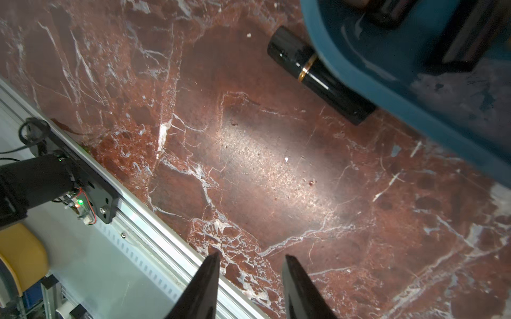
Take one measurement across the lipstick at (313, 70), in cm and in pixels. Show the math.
Real size ~ 7.9 cm
Opposite edges: (272, 36), (367, 116)
Apparent size = sqrt((367 - 272)**2 + (116 - 36)**2) = 124 px
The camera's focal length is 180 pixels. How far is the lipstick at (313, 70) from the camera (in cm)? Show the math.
Depth = focal length * real size / apparent size = 180 * 7.9 / 124 = 11.5 cm
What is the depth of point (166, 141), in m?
0.205
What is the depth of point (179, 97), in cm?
18.1
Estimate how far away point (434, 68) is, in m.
0.105
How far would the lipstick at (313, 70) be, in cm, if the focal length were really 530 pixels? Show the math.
Depth = focal length * real size / apparent size = 530 * 7.9 / 124 = 33.8 cm
